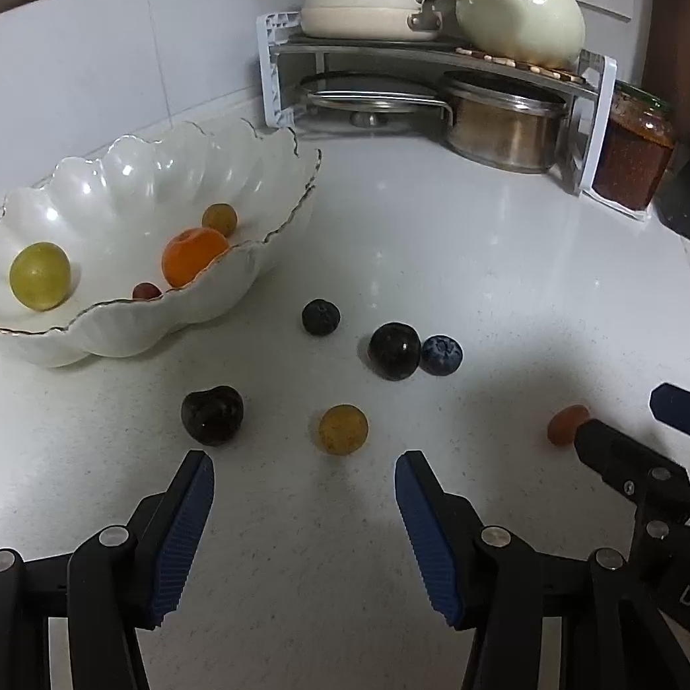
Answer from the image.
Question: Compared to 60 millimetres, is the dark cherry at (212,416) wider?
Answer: No.

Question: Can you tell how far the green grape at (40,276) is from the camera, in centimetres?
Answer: I'd estimate 23 centimetres.

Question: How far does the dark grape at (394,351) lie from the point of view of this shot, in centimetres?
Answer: Around 20 centimetres.

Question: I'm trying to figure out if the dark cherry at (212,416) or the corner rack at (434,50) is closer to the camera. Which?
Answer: The dark cherry, I think.

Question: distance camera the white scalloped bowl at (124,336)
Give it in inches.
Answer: I'd estimate 7 inches.

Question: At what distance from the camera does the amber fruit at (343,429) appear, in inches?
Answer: Roughly 7 inches from the viewpoint.

